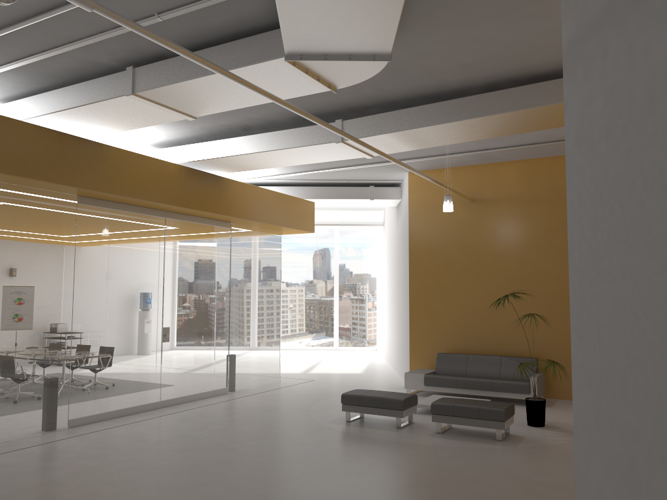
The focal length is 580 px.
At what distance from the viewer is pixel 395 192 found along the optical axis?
44.1ft

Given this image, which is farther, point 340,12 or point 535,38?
point 535,38

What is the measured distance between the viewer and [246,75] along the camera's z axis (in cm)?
595

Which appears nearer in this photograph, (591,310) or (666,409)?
(666,409)

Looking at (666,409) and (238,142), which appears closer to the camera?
(666,409)

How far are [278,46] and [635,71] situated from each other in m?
3.34

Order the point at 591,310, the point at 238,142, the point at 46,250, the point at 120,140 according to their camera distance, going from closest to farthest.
the point at 591,310 < the point at 46,250 < the point at 238,142 < the point at 120,140

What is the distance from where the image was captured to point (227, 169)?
32.9ft

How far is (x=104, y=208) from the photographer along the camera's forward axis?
8.72 meters

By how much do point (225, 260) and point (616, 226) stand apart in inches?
338

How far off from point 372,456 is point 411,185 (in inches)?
268

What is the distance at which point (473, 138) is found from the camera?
8074mm

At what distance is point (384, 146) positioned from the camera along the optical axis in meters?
8.36

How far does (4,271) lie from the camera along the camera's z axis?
289 inches

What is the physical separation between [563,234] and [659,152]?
26.8 ft

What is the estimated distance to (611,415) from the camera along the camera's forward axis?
11.2ft

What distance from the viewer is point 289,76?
5962mm

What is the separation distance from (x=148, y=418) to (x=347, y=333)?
11.8 metres

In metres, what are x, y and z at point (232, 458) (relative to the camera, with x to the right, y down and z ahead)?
(-1.15, 2.38, 6.58)

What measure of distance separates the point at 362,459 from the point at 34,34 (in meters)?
5.73

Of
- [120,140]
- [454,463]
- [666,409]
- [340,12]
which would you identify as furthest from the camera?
[120,140]

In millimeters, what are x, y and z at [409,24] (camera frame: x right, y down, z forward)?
(742, -2207, 5648)

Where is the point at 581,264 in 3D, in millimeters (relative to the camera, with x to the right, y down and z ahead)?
(1653, 97, 3842)
